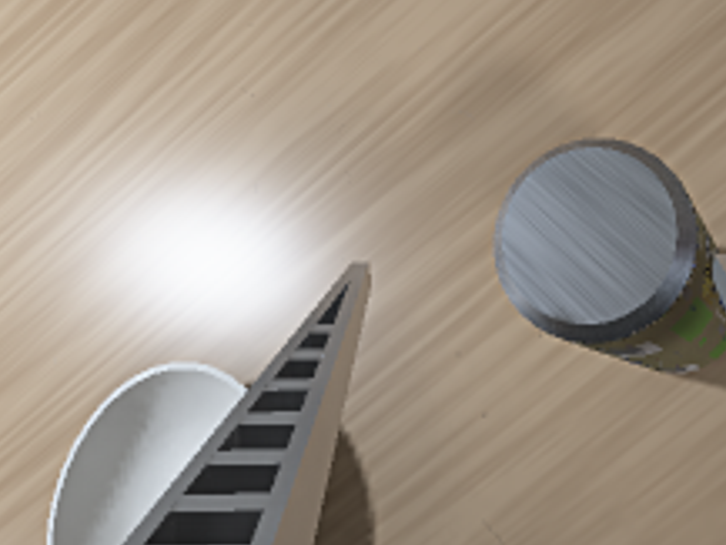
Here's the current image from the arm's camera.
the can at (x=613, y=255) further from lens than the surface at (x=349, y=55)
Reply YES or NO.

NO

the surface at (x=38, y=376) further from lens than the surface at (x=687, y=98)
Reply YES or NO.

YES

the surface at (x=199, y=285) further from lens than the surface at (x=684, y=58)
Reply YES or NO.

YES

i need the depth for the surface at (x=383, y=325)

around 36.2 cm

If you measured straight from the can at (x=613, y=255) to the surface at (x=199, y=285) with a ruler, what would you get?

around 28.8 cm

